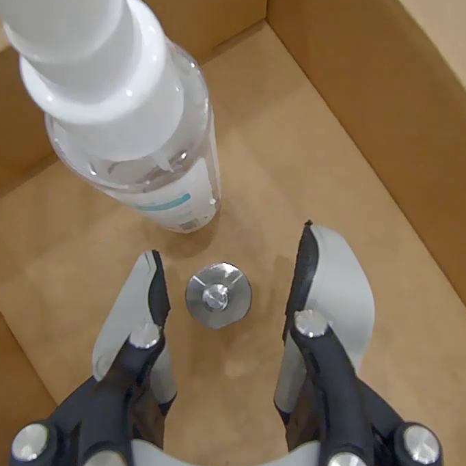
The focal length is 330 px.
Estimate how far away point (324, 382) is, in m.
0.074
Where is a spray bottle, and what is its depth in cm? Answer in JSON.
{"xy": [143, 156], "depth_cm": 7.2}
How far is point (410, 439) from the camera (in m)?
0.068
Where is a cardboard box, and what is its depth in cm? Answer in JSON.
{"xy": [431, 178], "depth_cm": 14.0}
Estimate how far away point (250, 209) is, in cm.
17.1
